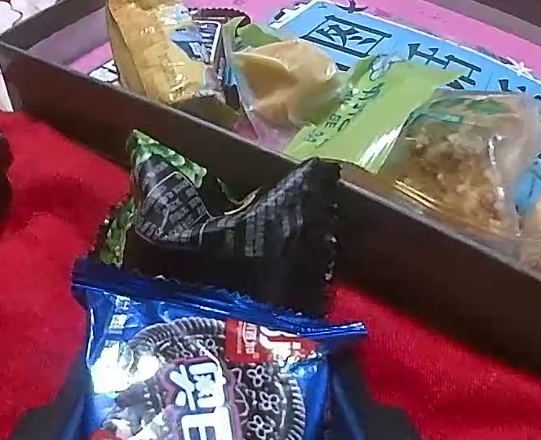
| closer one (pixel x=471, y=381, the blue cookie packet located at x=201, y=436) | the blue cookie packet located at x=201, y=436 |
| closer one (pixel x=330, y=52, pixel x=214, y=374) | pixel x=214, y=374 |
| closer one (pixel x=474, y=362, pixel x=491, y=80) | pixel x=474, y=362 |
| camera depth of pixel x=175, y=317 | 10.5 cm |
